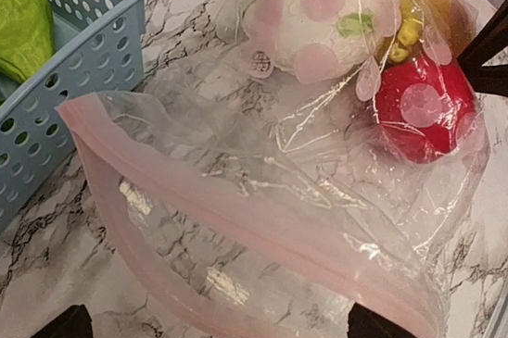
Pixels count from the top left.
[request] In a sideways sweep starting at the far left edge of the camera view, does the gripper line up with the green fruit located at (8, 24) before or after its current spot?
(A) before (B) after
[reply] (A) before
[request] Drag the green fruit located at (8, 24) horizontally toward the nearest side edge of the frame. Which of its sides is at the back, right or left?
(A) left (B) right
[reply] (B) right
